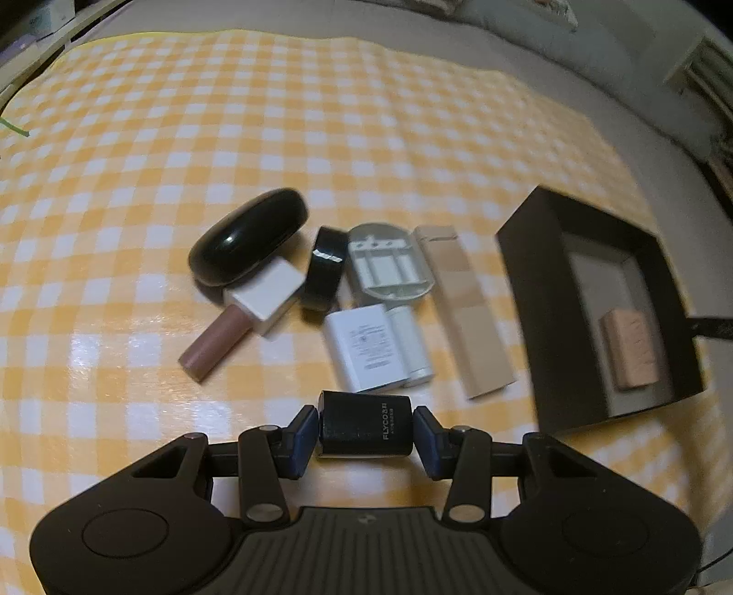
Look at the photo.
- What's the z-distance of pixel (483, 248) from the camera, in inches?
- Around 10.4 inches
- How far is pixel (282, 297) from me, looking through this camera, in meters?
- Around 0.182 meters
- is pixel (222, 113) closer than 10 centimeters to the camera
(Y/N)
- N
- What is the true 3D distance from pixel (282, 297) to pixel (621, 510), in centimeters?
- Around 17.5 centimeters
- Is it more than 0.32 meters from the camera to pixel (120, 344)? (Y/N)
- N
